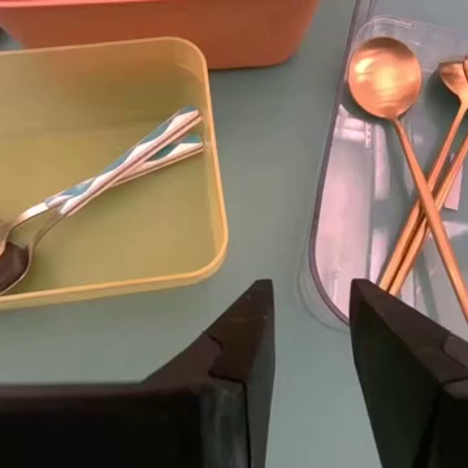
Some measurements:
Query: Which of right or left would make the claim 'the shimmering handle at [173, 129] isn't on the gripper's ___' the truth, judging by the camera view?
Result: Right
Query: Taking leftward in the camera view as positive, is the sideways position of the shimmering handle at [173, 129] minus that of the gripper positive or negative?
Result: Positive
